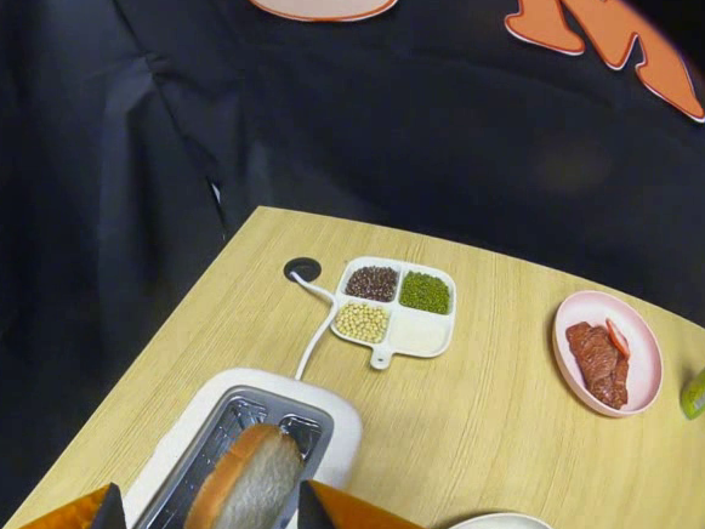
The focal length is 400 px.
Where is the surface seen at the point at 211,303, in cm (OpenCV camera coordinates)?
(-19.9, 6.3, 53.8)

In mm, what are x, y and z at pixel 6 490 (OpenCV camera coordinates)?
(-676, 535, 454)

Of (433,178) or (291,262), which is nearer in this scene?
(291,262)

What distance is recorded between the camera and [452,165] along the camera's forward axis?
2.194 ft

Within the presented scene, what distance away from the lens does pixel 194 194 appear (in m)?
0.87

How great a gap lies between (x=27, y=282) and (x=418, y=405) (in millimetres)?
698

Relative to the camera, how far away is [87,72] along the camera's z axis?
1.866 ft

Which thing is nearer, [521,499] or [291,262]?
[521,499]

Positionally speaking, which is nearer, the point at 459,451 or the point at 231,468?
the point at 231,468

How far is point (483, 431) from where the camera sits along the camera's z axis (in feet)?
1.29

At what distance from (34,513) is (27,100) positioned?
78.5 centimetres

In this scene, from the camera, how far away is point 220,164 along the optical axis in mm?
847

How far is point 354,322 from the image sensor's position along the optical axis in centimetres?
49.3

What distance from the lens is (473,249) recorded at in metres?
0.63

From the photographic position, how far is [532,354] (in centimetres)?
47.2

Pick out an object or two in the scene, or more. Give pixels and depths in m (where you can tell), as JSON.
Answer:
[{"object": "bread slice", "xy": [244, 494], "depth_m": 0.163}, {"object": "divided tray", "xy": [394, 309], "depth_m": 0.505}, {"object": "tabletop", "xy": [476, 434], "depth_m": 0.390}, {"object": "plate", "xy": [606, 353]}]

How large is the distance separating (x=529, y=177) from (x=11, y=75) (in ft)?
2.97

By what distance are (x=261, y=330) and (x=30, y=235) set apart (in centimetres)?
49.5
